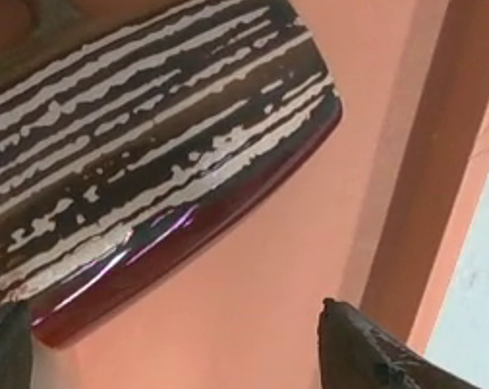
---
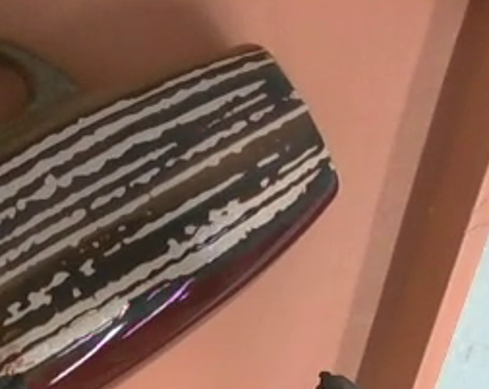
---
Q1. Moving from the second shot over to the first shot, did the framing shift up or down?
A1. down

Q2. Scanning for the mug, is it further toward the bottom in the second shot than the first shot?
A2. yes

